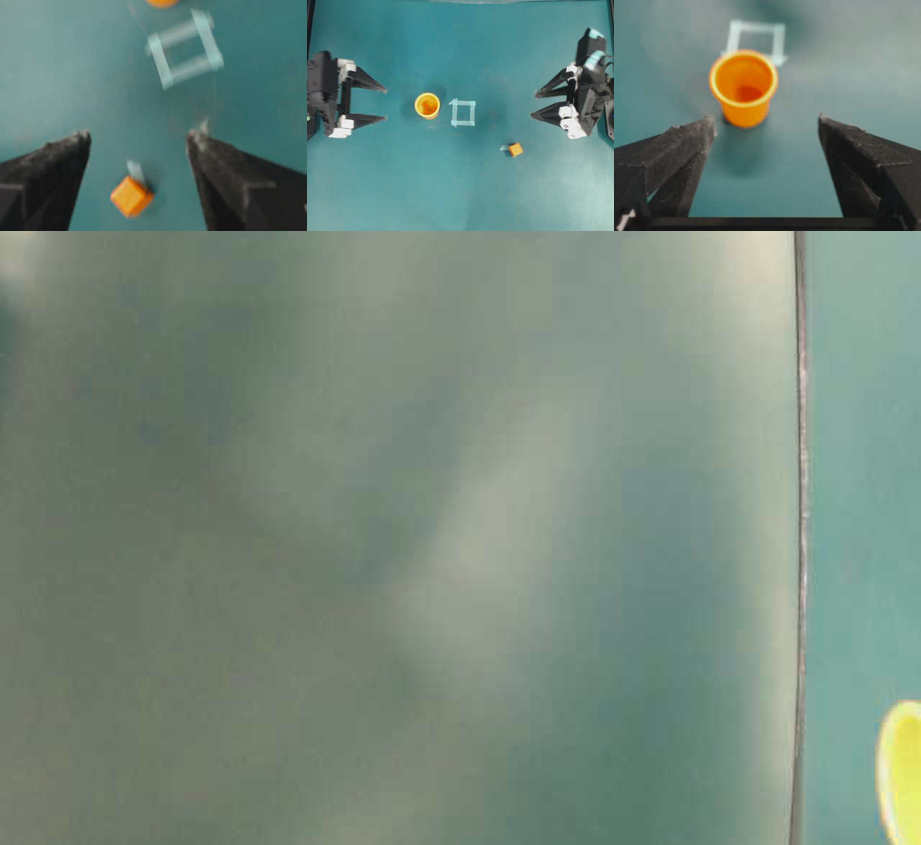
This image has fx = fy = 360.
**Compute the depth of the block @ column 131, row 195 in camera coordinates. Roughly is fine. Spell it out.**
Thirteen inches.

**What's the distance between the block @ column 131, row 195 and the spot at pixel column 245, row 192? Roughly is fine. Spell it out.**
Nine inches.

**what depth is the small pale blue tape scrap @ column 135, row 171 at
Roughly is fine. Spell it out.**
Fourteen inches.

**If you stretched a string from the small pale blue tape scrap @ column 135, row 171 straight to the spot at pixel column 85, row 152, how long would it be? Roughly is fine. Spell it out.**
Eight inches.

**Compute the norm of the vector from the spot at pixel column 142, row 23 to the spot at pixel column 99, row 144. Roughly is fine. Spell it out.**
Five inches.

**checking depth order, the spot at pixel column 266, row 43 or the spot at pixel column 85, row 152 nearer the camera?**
The spot at pixel column 85, row 152.

